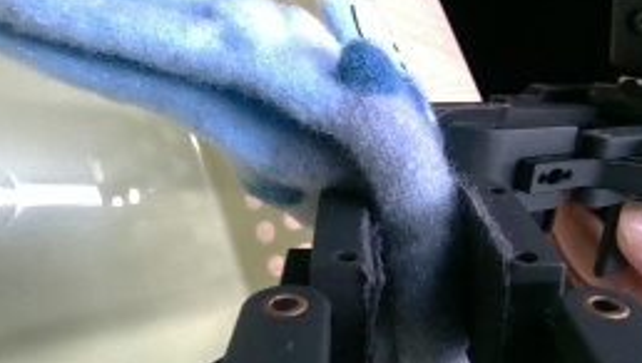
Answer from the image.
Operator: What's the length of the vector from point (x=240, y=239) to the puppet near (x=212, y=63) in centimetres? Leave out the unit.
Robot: 15.9
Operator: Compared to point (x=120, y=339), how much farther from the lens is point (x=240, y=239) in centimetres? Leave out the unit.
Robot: 5.1
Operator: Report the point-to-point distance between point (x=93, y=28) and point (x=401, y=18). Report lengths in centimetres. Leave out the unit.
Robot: 51.2
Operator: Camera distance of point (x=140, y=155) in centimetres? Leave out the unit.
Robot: 22.4
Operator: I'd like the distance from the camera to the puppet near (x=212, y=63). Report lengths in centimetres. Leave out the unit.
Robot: 8.7
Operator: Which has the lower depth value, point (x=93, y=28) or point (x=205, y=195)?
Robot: point (x=93, y=28)
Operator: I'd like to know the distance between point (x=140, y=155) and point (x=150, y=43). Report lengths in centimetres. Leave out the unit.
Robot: 14.7
